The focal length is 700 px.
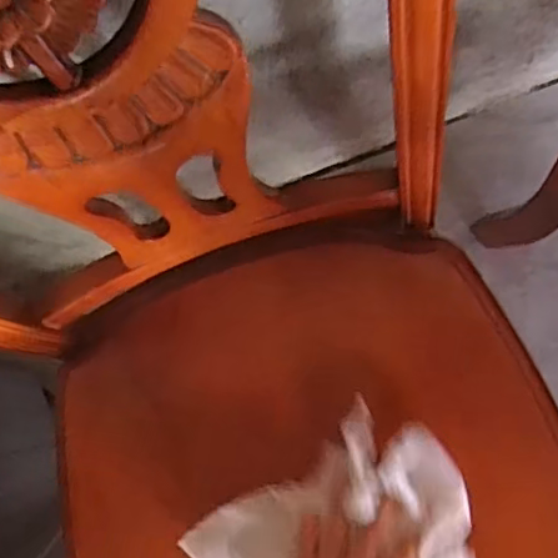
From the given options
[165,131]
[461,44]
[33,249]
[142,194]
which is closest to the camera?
[165,131]

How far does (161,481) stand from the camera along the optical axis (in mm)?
580

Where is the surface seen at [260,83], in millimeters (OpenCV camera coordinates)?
(-17, -180, 668)

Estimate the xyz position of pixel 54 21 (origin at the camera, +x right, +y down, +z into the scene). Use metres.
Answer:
(-0.099, -0.112, 0.321)

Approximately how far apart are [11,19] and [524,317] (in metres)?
0.805

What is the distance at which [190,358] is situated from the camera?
599 millimetres

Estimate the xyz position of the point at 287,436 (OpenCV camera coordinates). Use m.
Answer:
(0.007, 0.130, 0.571)

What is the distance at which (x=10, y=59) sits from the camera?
330mm

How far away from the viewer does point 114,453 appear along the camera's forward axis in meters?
0.591

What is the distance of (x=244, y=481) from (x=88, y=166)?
29.3cm

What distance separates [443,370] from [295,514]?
0.541ft

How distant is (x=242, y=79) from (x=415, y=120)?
9.8cm

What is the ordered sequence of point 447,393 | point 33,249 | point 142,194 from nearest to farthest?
1. point 142,194
2. point 447,393
3. point 33,249

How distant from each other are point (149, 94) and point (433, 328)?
0.948 ft

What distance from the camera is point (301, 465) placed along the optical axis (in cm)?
56.5

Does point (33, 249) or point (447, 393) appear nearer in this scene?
point (447, 393)

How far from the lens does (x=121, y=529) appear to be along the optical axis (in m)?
0.573

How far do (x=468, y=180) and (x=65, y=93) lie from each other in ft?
2.350

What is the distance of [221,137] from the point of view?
42.9cm

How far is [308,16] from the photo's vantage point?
58.8 centimetres

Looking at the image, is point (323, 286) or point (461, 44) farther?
point (461, 44)

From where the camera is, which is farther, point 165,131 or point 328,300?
point 328,300

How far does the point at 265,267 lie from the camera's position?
0.590m
